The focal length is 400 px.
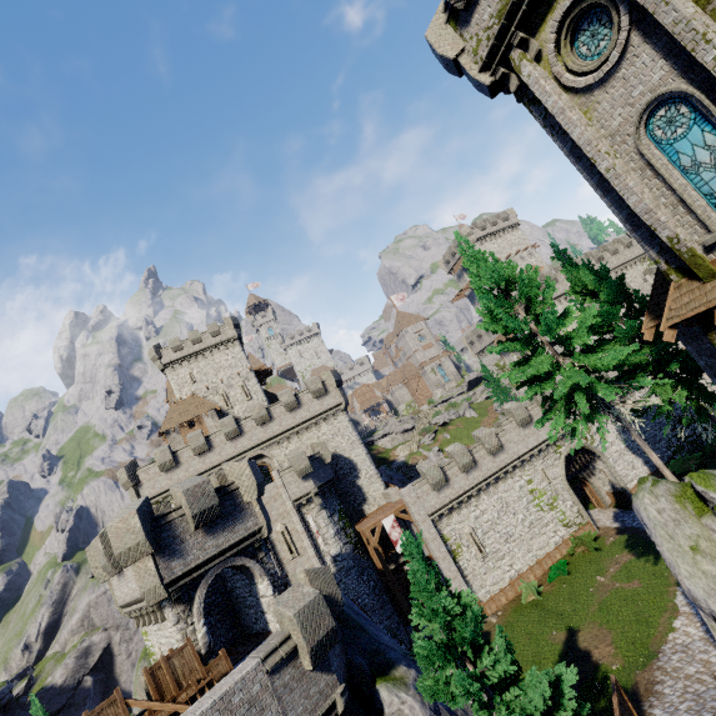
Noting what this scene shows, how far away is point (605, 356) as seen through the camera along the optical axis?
16.0m

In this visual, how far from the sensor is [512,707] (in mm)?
12270

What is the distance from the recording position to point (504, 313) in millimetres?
16874

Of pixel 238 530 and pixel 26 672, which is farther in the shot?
pixel 26 672

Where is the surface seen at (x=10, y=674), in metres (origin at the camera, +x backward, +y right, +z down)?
(-60.95, -53.27, 48.35)

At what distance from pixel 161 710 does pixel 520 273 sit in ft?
68.3

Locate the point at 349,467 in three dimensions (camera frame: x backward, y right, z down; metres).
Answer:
(-38.70, -0.94, 10.54)

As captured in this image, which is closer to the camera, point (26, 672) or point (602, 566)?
point (602, 566)

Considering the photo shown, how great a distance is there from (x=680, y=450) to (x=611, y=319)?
29226 mm

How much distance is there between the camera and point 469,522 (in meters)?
33.2

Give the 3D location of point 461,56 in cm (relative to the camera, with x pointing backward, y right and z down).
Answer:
(-1529, 399, -1167)

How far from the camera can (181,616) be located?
16.2 meters

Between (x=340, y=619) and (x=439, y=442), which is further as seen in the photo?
(x=439, y=442)

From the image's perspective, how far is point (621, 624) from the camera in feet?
77.1

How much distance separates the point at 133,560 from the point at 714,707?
73.1 feet

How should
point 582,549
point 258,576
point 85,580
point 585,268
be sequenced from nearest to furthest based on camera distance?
point 258,576 < point 585,268 < point 582,549 < point 85,580

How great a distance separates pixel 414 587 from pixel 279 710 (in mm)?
5652

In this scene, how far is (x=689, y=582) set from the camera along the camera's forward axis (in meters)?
13.4

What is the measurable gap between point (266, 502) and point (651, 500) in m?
25.9

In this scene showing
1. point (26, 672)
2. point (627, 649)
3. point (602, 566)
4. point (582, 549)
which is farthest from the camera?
point (26, 672)

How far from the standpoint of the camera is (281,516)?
32399 mm

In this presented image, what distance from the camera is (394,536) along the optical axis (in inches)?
1261

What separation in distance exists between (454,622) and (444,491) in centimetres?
2097
